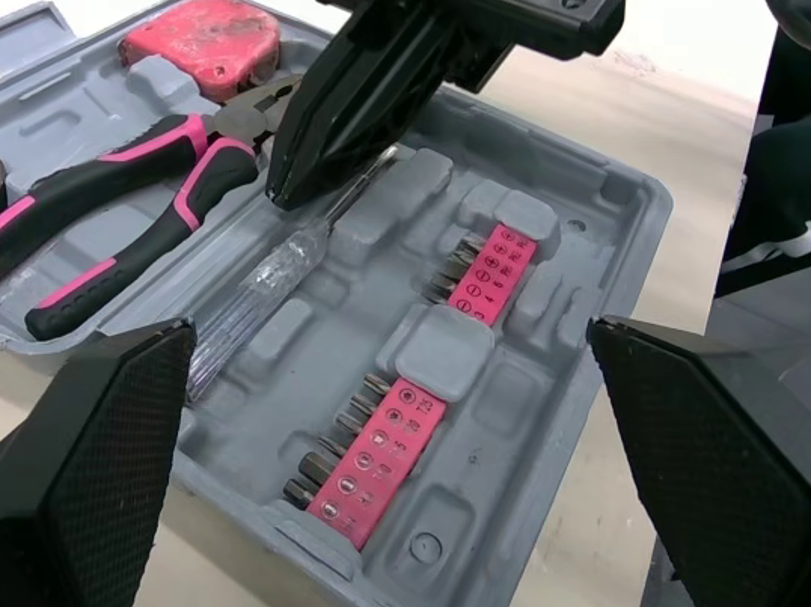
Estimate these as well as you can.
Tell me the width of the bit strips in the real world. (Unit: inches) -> 0.9 in
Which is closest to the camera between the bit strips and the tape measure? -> The bit strips
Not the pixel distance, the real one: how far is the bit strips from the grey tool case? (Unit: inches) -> 5.0 in
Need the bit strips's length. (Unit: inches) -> 1.8 in
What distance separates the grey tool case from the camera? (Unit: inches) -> 9.0 in
